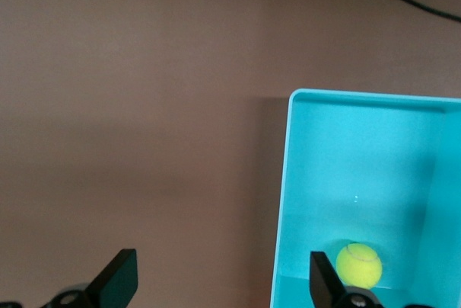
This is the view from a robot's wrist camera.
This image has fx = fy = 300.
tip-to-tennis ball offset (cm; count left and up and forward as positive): -17.9, -13.7, 24.7
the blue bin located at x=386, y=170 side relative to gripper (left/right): right
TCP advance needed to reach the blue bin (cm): 28.2
